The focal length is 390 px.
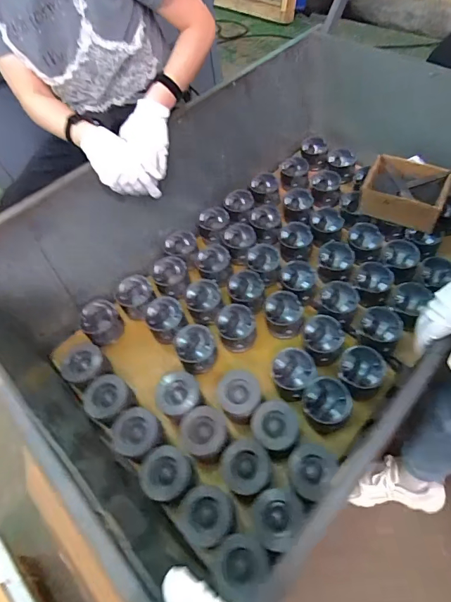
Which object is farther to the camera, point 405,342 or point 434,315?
point 405,342

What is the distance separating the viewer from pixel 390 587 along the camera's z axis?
0.984 meters

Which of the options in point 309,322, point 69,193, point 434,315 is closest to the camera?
point 434,315

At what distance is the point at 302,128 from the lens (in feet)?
3.928

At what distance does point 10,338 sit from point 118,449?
13.61 inches

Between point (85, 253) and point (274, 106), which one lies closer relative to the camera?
point (85, 253)

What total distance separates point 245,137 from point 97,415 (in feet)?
2.772

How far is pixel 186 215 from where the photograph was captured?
110.1 centimetres

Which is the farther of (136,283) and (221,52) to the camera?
(221,52)

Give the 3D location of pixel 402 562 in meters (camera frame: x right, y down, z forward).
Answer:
(0.421, 0.601, 1.000)

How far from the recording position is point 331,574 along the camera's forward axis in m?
1.001

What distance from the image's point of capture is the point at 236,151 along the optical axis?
115.7 centimetres

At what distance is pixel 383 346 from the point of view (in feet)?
2.800

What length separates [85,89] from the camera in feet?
2.758

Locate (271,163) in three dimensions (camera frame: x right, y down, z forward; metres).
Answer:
(0.156, -0.466, 1.254)

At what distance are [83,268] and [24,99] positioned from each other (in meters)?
0.392

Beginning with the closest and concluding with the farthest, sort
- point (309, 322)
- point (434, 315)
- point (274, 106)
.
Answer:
point (434, 315) < point (309, 322) < point (274, 106)

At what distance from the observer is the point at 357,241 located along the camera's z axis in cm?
102.6

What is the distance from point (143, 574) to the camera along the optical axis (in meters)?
0.454

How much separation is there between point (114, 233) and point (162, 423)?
45.4 centimetres

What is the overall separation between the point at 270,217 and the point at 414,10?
6.743ft

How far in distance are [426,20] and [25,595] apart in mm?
2966

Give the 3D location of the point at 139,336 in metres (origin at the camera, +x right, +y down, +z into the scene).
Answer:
(-0.233, 0.087, 1.124)
